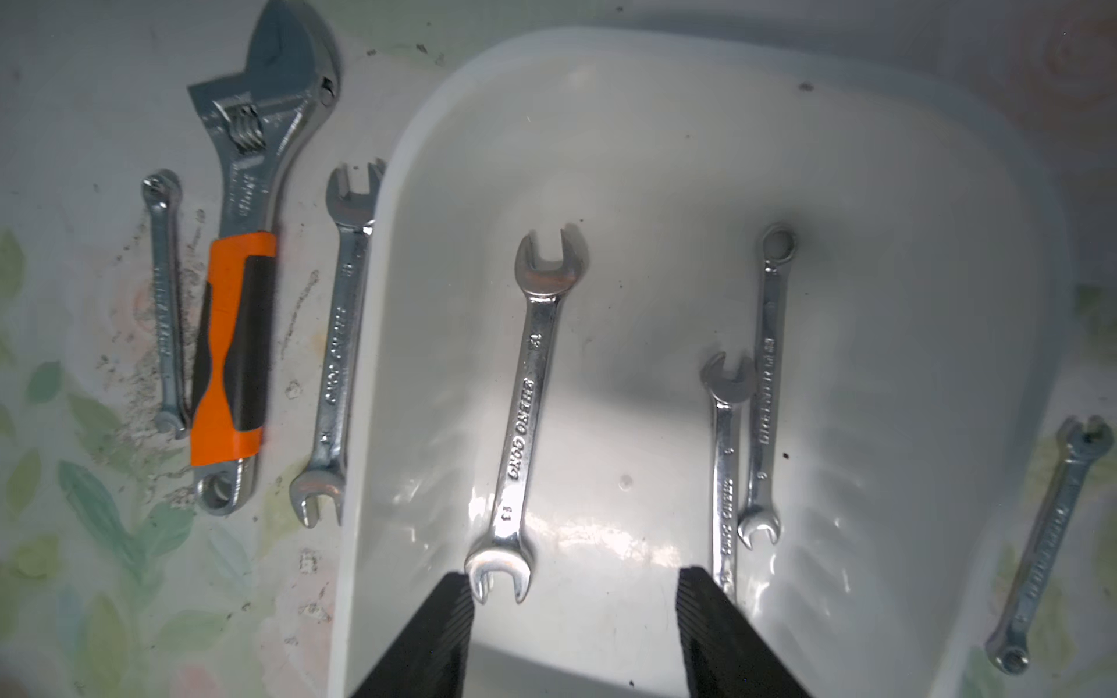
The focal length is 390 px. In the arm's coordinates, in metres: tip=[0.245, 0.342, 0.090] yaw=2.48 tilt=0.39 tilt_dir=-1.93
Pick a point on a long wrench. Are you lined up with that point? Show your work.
Long wrench: at (531, 398)
Going straight down, the gripper lands at: (584, 469)
Offset right in the image ≈ -0.022 m
Offset up in the image ≈ 0.028 m
Image right, in the arm's axes = (cos(yaw), sin(yaw)) = (cos(2.48), sin(2.48)) = (-0.789, 0.614)
Image up, in the arm's axes = (-sin(yaw), cos(yaw)) = (-0.614, -0.789)
Move = offset right · image right + offset up · image up = -0.022 · (-0.789, 0.614) + 0.028 · (-0.614, -0.789) = (0.000, -0.036) m
Target = tip + move = (0.245, 0.342) + (0.000, -0.036) = (0.245, 0.306) m
Length of the move = √(0.000² + (-0.036)²) = 0.036 m
Lined up (within 0.02 m)? 0.036 ≥ 0.02, so no
